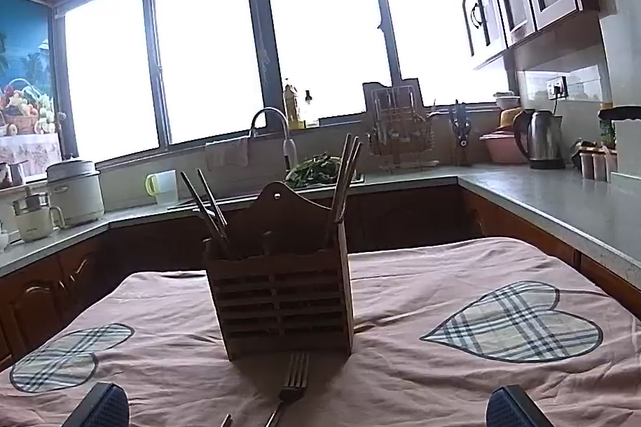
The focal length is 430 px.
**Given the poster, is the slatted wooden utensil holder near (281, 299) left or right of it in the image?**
Right

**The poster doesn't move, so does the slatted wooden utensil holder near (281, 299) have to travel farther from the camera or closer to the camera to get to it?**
Farther

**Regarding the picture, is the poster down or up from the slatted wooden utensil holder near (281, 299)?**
Up

